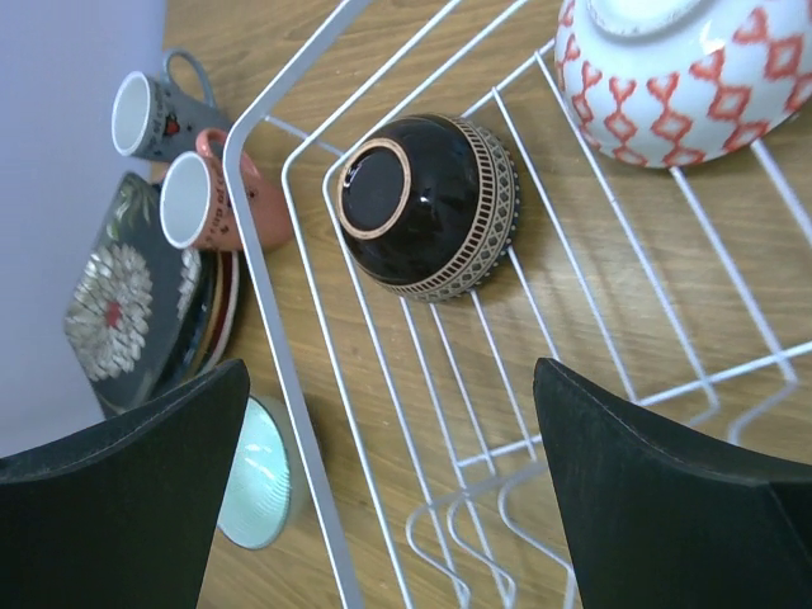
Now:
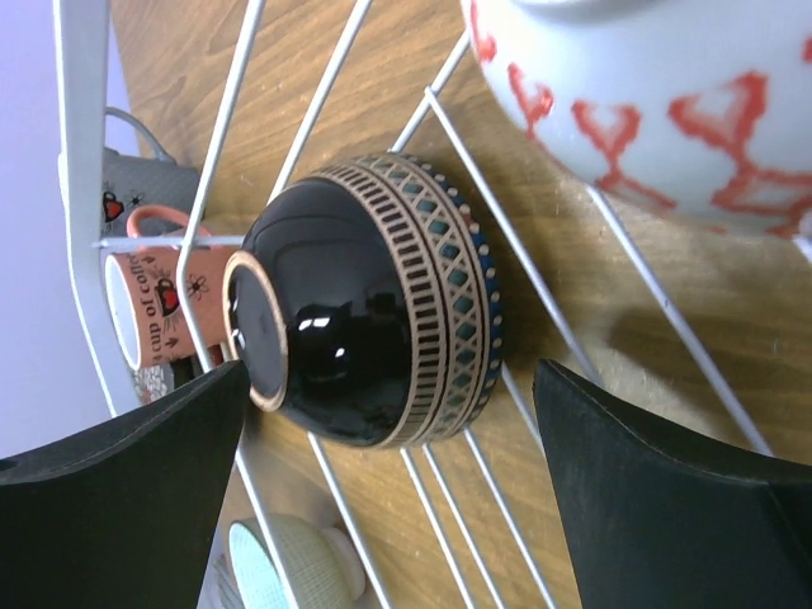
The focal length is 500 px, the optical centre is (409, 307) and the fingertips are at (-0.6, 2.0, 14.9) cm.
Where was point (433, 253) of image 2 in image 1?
[497, 178]
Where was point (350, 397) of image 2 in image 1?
[410, 247]
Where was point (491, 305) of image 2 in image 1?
[513, 218]
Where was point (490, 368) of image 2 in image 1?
[500, 254]
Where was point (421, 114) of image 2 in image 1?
[485, 101]
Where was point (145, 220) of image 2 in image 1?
[210, 140]
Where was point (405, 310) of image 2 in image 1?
[476, 201]
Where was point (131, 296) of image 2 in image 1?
[210, 182]
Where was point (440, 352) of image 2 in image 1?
[484, 231]
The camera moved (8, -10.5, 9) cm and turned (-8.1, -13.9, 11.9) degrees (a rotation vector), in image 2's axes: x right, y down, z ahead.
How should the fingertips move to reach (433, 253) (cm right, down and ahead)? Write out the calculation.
Same point in image 1: (497, 178)
Lens distortion: small
Without the rotation = (497, 178) rotated by (8.1, 13.9, -11.9) degrees = (597, 56)
Shift in y = 56 − 253 = -197 px
Pixels from centre = 56 − 307 = -251 px
Depth = (focal length × move down − pixels from centre × move ahead) ÷ shift = (500 × (-10.5) − (-251) × 9) ÷ (-197) = (-5250 − (-2259)) ÷ (-197) = -2991 ÷ (-197) = 15.2 cm
Right of the camera = (x − centre x) × depth ÷ focal length = (433 − 409) × 15.2 ÷ 500 = 0.7 cm
Down from the camera = (y − centre y) × depth ÷ focal length = (253 − 307) × 15.2 ÷ 500 = -1.6 cm
Offset = (right, down, depth) − fingertips = (0.7, -1.6, 15.2) − (-0.6, 2.0, 14.9) = (1.3, -3.6, 0.3) cm
If I closed now, would that point be between the fingertips? no
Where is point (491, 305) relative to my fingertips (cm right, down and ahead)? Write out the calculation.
Same point in image 1: (513, 218)
Lens distortion: small
Without the rotation = (513, 218) rotated by (8.1, 13.9, -11.9) degrees = (624, 96)
Shift in y = 96 − 305 = -209 px
Pixels from centre = 96 − 307 = -211 px
Depth = (focal length × move down − pixels from centre × move ahead) ÷ shift = (500 × (-10.5) − (-211) × 9) ÷ (-209) = (-5250 − (-1899)) ÷ (-209) = -3351 ÷ (-209) = 16.0 cm
Right of the camera = (x − centre x) × depth ÷ focal length = (491 − 409) × 16.0 ÷ 500 = 2.6 cm
Down from the camera = (y − centre y) × depth ÷ focal length = (305 − 307) × 16.0 ÷ 500 = -0.1 cm
Offset = (right, down, depth) − fingertips = (2.6, -0.1, 16.0) − (-0.6, 2.0, 14.9) = (3.2, -2.1, 1.1) cm
If I closed now, would that point be between the fingertips? no
